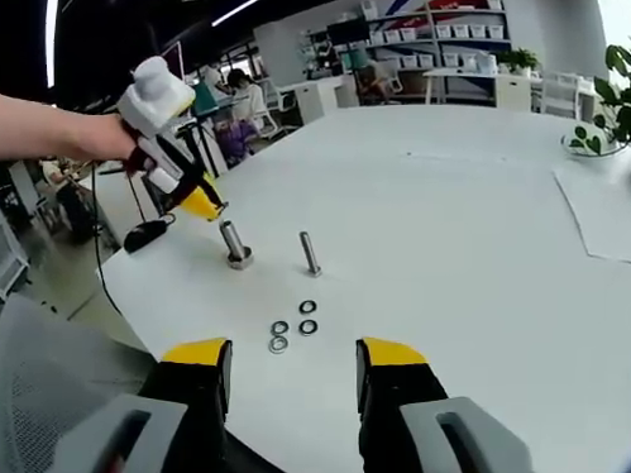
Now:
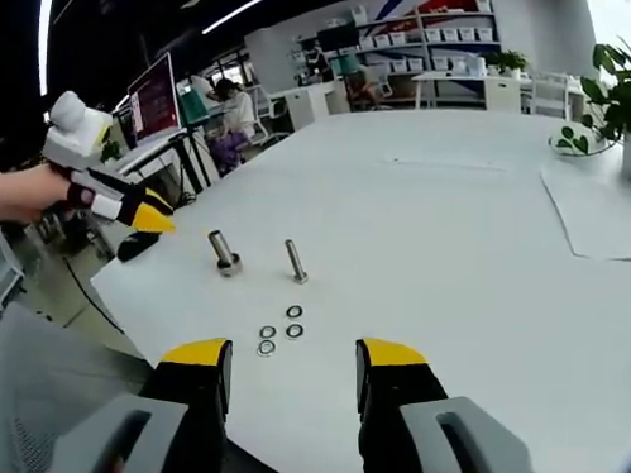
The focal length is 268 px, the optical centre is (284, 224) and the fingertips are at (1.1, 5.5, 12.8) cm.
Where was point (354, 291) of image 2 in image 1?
[369, 286]
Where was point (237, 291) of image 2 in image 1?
[248, 285]
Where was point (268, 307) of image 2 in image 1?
[281, 302]
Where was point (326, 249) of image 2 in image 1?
[341, 243]
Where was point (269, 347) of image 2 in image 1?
[282, 343]
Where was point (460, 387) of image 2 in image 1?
[463, 387]
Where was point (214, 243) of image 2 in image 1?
[225, 235]
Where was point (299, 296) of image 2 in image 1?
[313, 291]
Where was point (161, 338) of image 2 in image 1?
[168, 333]
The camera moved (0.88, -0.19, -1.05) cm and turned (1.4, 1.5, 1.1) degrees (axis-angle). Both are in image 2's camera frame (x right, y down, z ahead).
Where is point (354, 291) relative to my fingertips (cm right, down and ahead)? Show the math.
Same point in image 1: (369, 286)
Lens distortion: too large to triangulate
Estimated depth ≈ 28.9 cm
Right of the camera ≈ 7.9 cm
Down from the camera ≈ 7.5 cm
From the fingertips = (right, down, depth) − fingertips = (7.9, 7.5, 28.9) − (1.1, 5.5, 12.8) = (6.8, 2.0, 16.1) cm
If I closed now, would that point be between the fingertips? no
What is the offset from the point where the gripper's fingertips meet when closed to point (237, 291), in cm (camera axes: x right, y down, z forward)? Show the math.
Same point in image 1: (248, 285)
Lens distortion: small
Corrected for the turn = (248, 285) rotated by (-1.4, -1.5, -1.1) degrees = (242, 293)
Shift in x = 242 − 237 = 5 px, too small to triangulate
Estimated depth ≈ 34.6 cm
Right of the camera ≈ -6.3 cm
Down from the camera ≈ 8.9 cm
From the fingertips = (right, down, depth) − fingertips = (-6.3, 8.9, 34.6) − (1.1, 5.5, 12.8) = (-7.4, 3.4, 21.8) cm
If I closed now, would that point be between the fingertips? no
